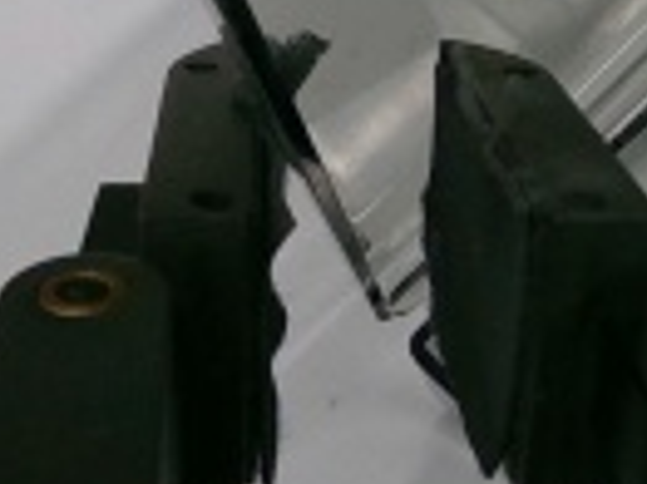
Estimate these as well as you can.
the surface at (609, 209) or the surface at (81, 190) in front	the surface at (609, 209)
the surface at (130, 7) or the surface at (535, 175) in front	the surface at (535, 175)
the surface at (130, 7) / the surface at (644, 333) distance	15.9 centimeters
